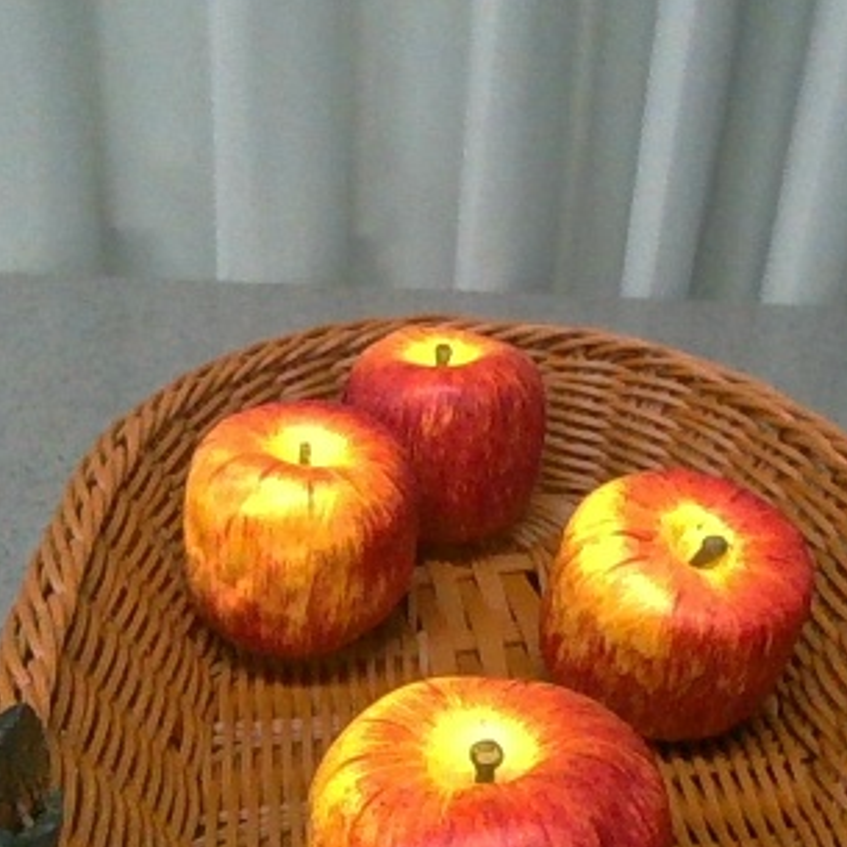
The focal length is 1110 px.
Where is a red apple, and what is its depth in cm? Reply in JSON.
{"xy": [298, 487], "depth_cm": 29.5}
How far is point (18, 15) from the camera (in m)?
0.596
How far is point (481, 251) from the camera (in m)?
0.656
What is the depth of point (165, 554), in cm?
32.9
